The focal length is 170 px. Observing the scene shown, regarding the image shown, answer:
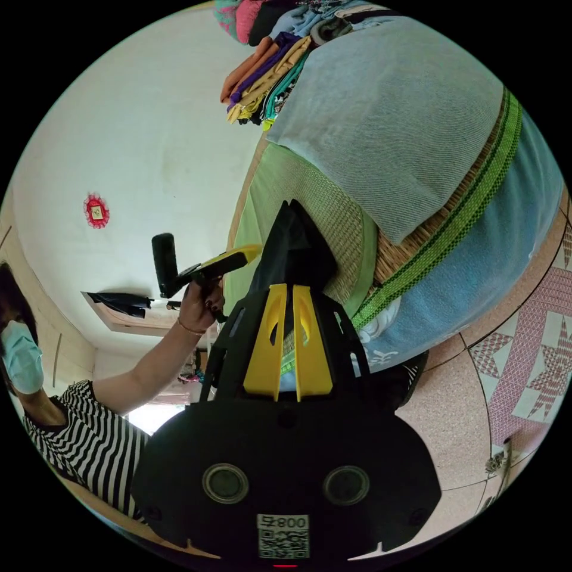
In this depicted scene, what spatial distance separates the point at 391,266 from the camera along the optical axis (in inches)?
5.59

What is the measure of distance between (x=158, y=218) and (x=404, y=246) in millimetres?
1730

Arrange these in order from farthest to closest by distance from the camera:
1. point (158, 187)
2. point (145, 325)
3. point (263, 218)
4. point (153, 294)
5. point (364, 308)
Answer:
1. point (145, 325)
2. point (153, 294)
3. point (158, 187)
4. point (263, 218)
5. point (364, 308)

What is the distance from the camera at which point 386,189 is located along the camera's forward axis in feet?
0.34

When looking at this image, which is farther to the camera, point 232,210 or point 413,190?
point 232,210

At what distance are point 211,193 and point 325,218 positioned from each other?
132.6cm

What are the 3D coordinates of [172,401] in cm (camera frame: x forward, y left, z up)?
(300.3, 286.5, -270.0)

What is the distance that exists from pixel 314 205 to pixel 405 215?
207 mm

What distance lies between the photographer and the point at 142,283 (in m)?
1.63

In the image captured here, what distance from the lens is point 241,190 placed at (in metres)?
1.20

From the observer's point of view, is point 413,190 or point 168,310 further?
point 168,310

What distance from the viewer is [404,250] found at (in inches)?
4.93

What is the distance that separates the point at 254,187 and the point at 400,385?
1.14m

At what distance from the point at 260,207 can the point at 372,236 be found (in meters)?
0.59

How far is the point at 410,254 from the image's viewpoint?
121 millimetres

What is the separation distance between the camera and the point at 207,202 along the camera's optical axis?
1.20 meters

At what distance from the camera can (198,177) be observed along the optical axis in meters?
1.01

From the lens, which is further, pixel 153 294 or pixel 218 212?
pixel 153 294

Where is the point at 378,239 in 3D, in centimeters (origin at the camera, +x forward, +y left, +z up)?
(15.3, -9.1, 5.3)

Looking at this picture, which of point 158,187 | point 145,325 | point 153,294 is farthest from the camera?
point 145,325

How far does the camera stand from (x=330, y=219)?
232 mm

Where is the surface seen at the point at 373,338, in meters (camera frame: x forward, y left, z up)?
(0.185, -0.102, -0.056)

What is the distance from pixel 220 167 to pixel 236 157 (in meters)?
0.14
